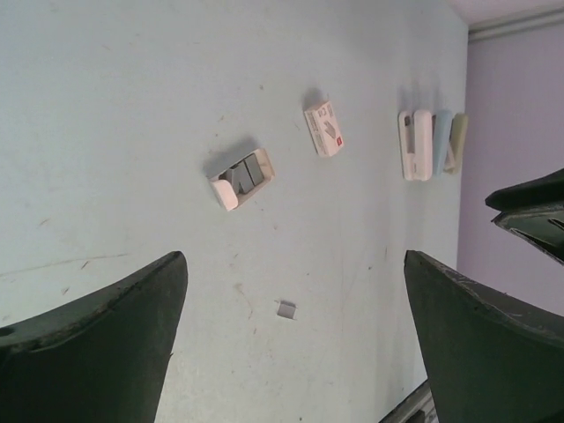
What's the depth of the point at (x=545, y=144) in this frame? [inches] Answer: about 28.2 inches
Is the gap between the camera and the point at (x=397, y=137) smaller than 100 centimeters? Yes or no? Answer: yes
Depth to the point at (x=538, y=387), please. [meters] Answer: about 0.064 meters
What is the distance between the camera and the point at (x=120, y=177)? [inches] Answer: about 10.6 inches
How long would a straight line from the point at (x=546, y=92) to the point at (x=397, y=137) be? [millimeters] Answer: about 389 millimeters
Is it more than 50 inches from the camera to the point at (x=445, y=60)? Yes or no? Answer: no
